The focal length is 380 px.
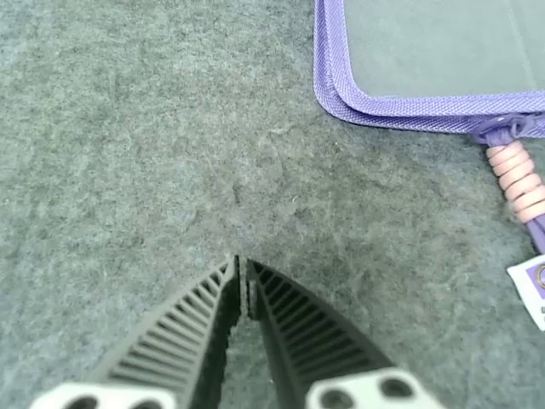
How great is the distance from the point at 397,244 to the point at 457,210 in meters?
0.037

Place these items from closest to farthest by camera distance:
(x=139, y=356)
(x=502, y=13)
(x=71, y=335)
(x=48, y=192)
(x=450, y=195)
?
(x=139, y=356) → (x=71, y=335) → (x=48, y=192) → (x=450, y=195) → (x=502, y=13)

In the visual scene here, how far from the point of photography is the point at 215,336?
0.094m

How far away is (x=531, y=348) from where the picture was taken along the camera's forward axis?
163 millimetres

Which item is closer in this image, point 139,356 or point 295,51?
point 139,356

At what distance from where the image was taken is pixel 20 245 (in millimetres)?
152

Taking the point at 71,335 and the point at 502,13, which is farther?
the point at 502,13

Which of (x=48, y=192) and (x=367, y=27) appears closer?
(x=48, y=192)

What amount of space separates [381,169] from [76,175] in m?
0.138

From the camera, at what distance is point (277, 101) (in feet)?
0.636

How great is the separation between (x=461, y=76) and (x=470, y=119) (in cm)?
4.1

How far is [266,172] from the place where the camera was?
0.178m

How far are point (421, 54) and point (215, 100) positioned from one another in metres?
0.120

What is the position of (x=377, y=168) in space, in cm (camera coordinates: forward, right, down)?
(18.6, 5.1, -1.8)

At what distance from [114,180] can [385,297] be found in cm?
12.7

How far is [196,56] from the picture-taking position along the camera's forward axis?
0.199m

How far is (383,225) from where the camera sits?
0.576 feet

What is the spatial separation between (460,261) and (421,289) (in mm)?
24

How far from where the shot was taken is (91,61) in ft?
0.620

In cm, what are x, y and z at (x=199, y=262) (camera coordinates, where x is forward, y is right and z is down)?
(15.8, -2.9, 2.3)

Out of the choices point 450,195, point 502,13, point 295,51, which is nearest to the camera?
point 450,195

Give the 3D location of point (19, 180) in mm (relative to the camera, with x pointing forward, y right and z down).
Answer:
(162, -106, -10)

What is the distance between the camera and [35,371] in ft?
0.446
